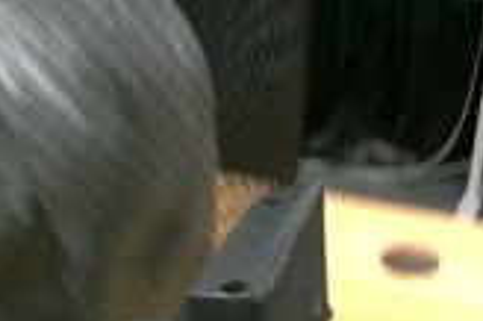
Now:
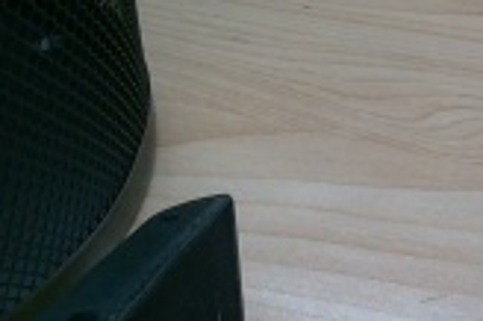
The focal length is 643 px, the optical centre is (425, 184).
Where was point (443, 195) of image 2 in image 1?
out of view
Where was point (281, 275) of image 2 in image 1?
out of view
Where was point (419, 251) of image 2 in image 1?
out of view
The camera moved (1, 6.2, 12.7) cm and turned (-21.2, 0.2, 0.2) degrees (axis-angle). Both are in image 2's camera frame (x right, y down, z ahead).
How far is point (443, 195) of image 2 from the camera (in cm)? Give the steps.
Same point in image 1: out of view, so can't triangulate
Estimated depth ≈ 19.5 cm
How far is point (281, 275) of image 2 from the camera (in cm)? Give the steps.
Same point in image 1: out of view, so can't triangulate
Estimated depth ≈ 16.9 cm
